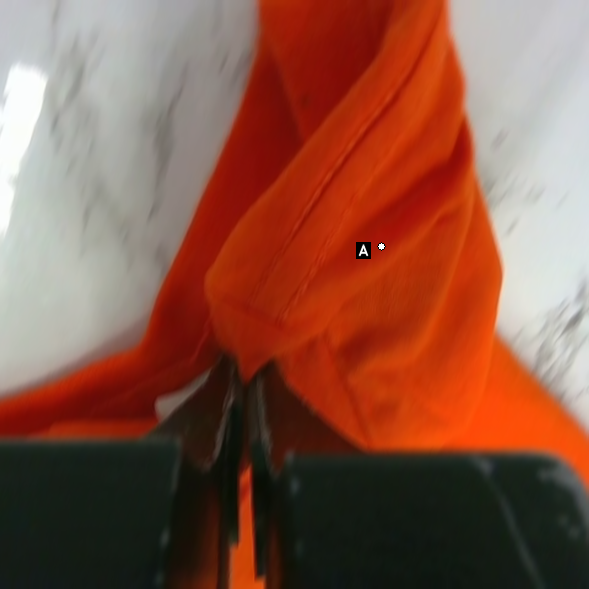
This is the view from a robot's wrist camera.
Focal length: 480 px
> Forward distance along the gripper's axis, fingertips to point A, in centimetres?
approximately 1.3 cm
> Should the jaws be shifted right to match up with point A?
yes
